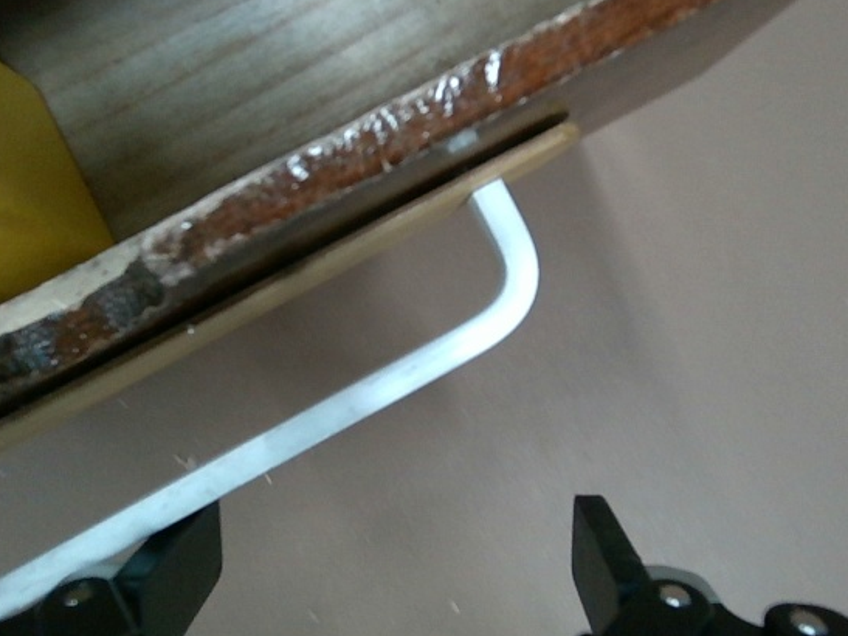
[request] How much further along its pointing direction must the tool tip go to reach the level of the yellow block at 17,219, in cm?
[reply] 1.4 cm.
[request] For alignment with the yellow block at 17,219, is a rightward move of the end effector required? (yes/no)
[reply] no
